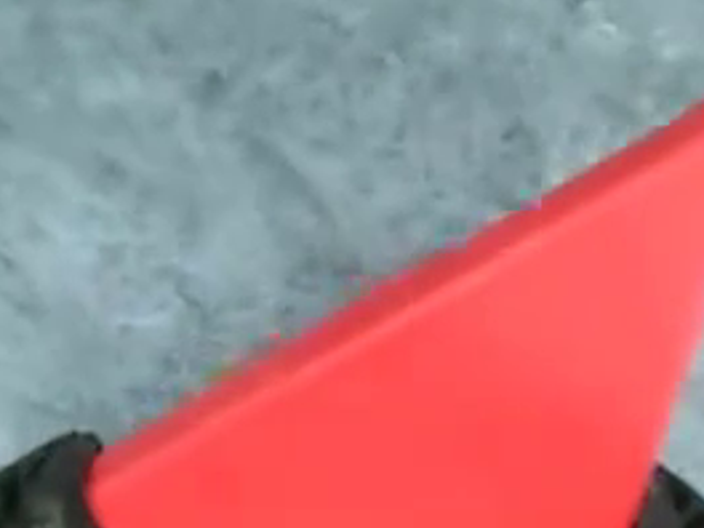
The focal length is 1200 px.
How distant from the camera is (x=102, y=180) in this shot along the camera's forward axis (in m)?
0.12

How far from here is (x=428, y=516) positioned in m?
0.11

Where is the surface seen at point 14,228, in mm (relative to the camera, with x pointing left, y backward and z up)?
(36, -125, 4)

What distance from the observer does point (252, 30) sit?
12.0 cm

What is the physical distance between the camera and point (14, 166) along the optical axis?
0.12 m

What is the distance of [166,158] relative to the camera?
124 millimetres

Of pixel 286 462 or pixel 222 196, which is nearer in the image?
pixel 286 462

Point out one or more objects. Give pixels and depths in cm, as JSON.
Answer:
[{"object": "red triangle", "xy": [441, 497], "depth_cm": 10.6}]

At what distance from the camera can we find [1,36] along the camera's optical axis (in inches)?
4.68

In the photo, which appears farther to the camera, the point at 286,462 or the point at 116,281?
the point at 116,281

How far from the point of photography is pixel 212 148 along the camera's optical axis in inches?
4.87

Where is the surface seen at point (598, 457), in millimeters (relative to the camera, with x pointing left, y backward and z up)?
(-21, -108, -17)

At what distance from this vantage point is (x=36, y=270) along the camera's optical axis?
0.417 feet

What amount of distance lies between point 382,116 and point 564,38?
0.063ft

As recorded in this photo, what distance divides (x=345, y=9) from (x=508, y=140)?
0.02m

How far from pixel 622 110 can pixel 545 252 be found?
3.2 centimetres
